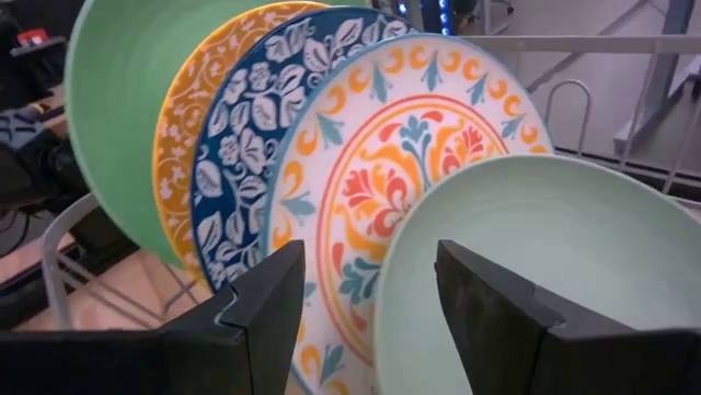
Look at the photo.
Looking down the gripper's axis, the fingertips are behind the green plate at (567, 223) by three inches.
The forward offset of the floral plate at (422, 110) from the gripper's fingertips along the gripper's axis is four inches.
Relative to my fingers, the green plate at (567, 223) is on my right.
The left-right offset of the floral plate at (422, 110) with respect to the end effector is one inch to the right.
